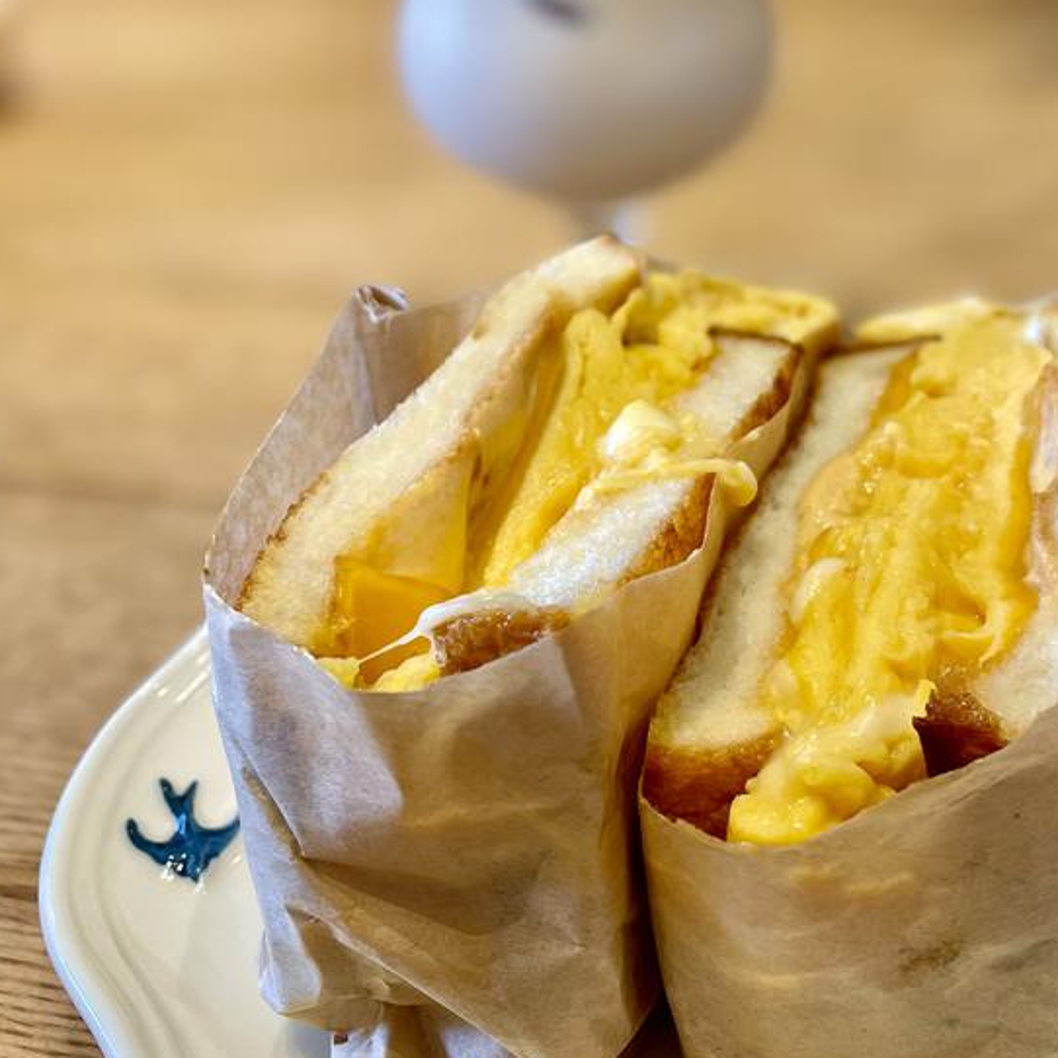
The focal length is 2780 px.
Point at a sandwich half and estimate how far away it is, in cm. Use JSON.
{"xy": [535, 469], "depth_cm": 39.4}
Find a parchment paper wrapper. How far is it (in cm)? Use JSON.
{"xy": [449, 814], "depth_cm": 33.1}
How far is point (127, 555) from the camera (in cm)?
51.1
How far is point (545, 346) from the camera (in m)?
0.405
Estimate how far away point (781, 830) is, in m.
0.333
